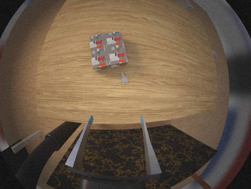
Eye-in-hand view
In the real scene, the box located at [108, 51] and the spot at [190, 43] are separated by 480 mm, point to point.
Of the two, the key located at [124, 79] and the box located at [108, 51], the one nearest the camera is the box.
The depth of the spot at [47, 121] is 814 mm.
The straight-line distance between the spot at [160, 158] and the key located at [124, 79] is 587 mm.
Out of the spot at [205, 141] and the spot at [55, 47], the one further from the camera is the spot at [205, 141].
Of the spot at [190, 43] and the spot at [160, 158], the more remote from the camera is the spot at [160, 158].
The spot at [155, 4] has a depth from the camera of 293 mm.
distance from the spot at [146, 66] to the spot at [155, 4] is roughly 476 mm
